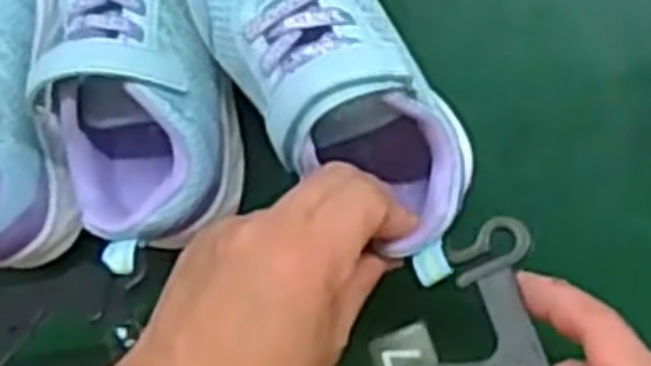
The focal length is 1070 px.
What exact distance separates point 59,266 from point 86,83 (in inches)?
3.41

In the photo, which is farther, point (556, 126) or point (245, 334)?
point (556, 126)

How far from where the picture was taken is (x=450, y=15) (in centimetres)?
45.1

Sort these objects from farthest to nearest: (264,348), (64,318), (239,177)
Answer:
(239,177) > (64,318) > (264,348)

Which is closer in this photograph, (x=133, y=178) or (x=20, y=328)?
(x=20, y=328)

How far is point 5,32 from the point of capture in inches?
17.80

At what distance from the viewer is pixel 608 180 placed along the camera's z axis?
1.463 ft

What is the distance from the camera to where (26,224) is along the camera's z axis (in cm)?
46.2

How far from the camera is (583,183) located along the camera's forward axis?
17.66 inches

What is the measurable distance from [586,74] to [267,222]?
6.31 inches

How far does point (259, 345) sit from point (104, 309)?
0.286ft

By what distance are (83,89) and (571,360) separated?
22.4 cm

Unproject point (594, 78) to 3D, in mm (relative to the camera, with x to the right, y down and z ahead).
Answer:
(113, -44, 445)

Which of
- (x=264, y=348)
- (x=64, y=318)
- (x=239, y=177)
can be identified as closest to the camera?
(x=264, y=348)

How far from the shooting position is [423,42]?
1.482 ft

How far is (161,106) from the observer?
0.42 meters

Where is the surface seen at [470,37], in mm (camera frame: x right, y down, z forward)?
(61, -62, 451)

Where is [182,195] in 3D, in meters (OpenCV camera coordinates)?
(-0.057, 0.005, 0.434)

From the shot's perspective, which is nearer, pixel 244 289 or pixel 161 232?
pixel 244 289

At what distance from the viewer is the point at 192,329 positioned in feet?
1.21

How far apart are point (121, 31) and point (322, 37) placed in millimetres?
87

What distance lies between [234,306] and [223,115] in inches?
4.73

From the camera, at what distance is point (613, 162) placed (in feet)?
1.46
